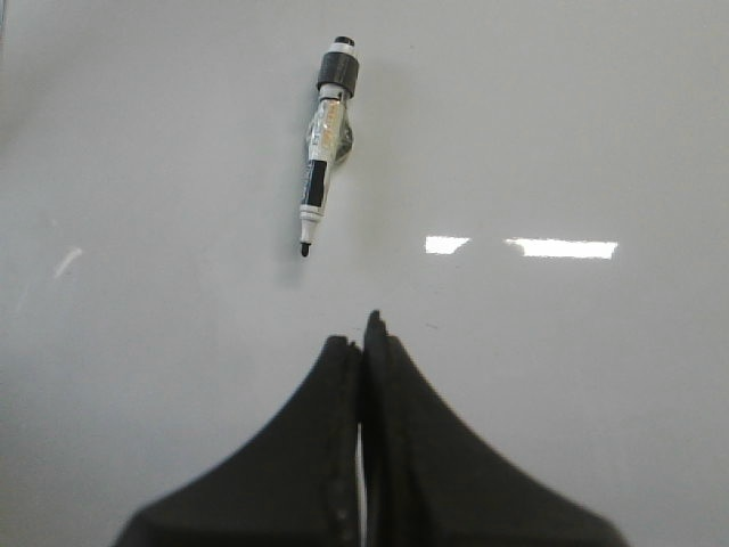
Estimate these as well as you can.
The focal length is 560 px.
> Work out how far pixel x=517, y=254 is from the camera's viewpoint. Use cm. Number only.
35.4
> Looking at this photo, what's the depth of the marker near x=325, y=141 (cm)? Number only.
34.2
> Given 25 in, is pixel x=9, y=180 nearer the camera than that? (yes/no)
Yes.
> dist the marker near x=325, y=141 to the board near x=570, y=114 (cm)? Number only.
15.8
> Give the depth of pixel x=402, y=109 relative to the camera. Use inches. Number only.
14.5
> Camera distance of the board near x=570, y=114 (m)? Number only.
0.360
